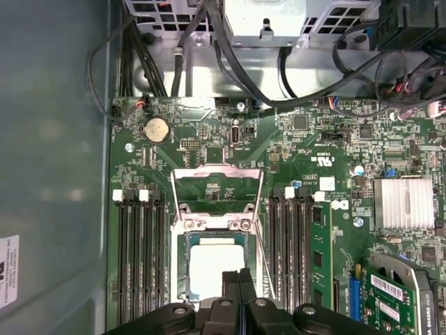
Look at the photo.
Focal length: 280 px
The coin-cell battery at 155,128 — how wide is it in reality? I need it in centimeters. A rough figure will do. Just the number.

2

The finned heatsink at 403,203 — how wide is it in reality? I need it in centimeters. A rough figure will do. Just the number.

5

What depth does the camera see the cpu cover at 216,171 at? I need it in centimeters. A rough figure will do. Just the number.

23

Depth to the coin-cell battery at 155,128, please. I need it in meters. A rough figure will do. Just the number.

0.23

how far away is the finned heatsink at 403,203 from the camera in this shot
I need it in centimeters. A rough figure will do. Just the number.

23

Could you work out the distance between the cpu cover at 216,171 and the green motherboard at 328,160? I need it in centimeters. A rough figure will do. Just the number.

10

